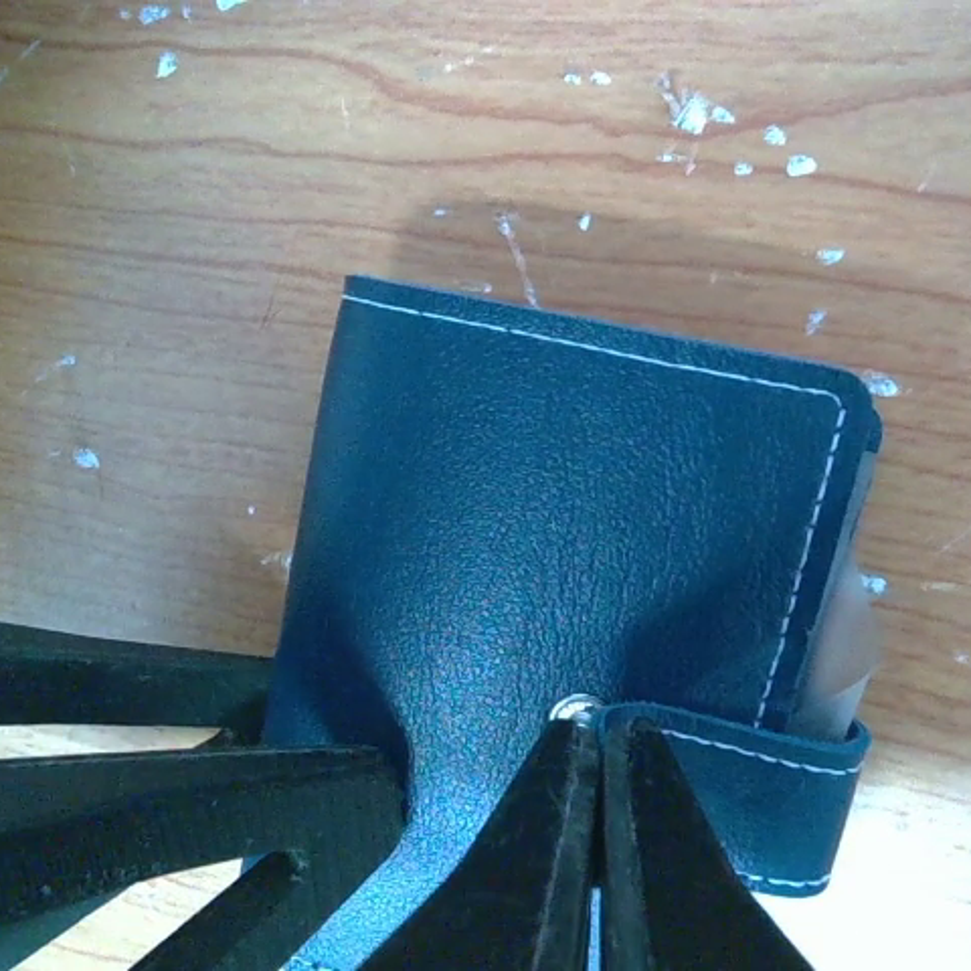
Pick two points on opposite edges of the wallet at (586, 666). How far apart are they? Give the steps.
True span: about 7.3 cm
Opposite edges: (285, 615), (798, 702)
Apparent span = sqrt((798 - 285)^2 + (702 - 615)^2) = 520 px
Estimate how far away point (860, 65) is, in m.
0.104
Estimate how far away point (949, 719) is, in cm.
10.8
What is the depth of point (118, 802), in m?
0.082
